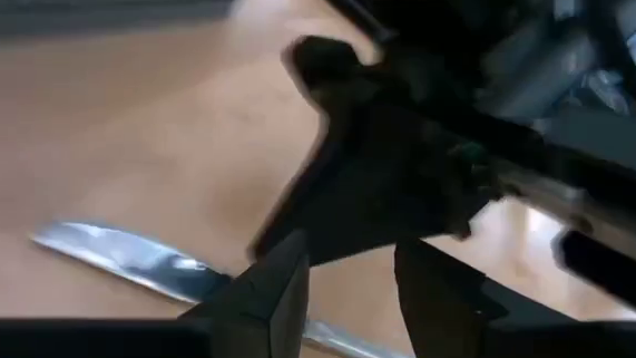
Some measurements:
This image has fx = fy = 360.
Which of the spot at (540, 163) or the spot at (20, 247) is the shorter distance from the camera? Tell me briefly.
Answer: Closer: the spot at (540, 163)
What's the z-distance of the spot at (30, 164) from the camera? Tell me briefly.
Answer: 5.8 in, roughly.
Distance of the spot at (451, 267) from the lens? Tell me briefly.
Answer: Looks like 3.1 in.
